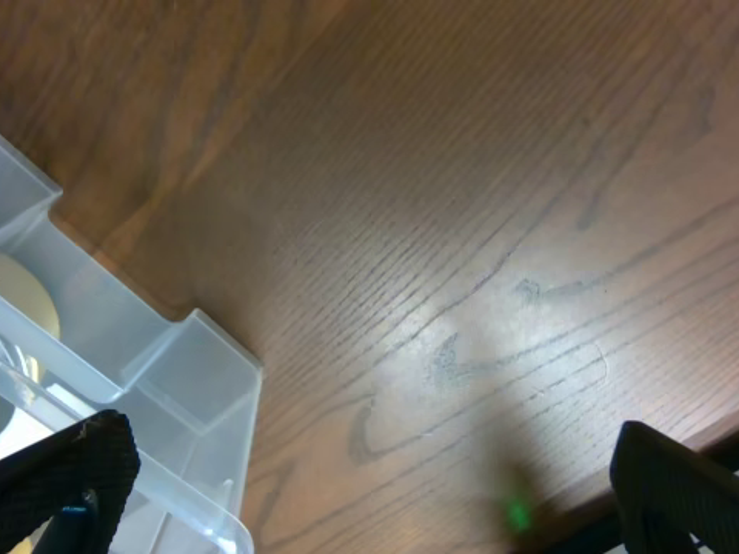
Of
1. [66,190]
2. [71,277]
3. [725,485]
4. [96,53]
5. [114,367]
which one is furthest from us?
[114,367]

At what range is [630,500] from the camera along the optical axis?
8.9 centimetres

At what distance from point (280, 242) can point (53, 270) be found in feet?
0.478

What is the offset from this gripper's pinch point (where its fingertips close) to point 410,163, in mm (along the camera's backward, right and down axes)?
(-181, 23, -97)

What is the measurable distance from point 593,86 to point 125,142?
253 millimetres

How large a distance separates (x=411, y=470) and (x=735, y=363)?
232mm

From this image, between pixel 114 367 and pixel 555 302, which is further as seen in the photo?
pixel 114 367

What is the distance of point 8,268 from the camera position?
292 millimetres

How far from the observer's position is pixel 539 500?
0.387 metres

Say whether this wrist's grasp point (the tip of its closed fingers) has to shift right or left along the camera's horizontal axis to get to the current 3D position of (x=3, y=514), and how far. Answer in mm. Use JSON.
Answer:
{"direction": "left", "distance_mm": 46}

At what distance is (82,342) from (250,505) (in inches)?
7.18

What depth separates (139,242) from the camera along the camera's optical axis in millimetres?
302

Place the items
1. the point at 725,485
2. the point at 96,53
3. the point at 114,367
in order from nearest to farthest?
the point at 725,485 → the point at 96,53 → the point at 114,367

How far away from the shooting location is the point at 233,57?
255 millimetres

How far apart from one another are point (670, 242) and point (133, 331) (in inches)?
13.32

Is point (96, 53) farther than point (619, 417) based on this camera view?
No

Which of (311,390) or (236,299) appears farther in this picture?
(311,390)

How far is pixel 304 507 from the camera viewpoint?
398 mm

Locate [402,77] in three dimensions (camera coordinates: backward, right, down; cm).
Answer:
(-25.7, 1.7, -10.3)

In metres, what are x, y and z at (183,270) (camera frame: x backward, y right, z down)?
(-0.309, -0.115, -0.004)

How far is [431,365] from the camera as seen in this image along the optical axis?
33.5 centimetres

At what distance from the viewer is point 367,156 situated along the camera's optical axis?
10.83 inches

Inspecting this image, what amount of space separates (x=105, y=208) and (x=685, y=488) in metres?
0.308

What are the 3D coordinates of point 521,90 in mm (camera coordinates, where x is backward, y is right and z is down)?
(-258, 79, -97)

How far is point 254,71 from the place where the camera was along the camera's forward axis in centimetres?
25.7

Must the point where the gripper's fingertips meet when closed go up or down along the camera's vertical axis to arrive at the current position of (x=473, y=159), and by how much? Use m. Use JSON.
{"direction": "up", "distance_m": 0.099}

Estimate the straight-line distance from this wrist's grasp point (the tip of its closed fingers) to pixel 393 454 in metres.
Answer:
0.293
